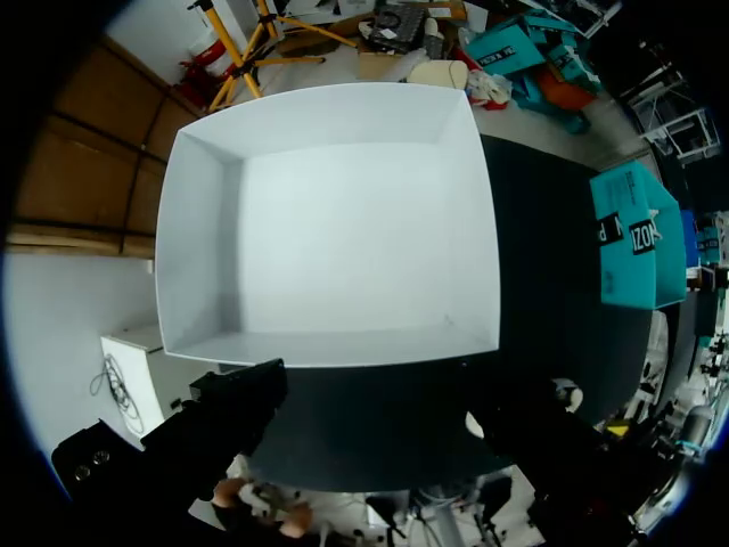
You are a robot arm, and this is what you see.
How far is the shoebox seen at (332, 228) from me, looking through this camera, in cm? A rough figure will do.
Approximately 34 centimetres
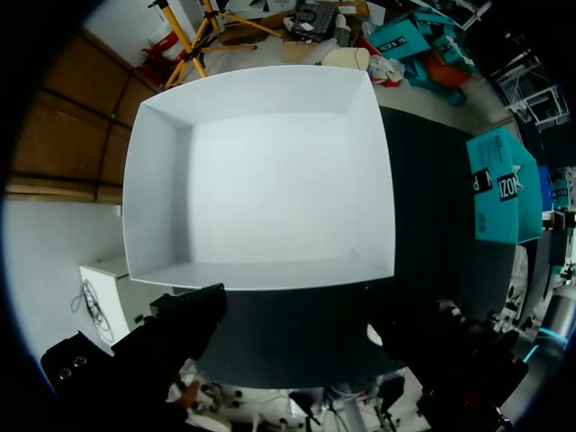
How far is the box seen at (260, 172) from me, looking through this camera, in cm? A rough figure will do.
Approximately 34 centimetres
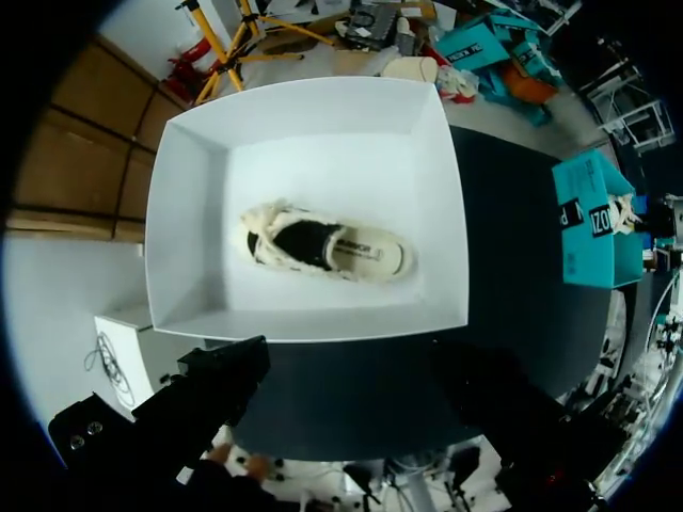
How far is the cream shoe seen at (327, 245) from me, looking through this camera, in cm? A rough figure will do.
Approximately 26 centimetres
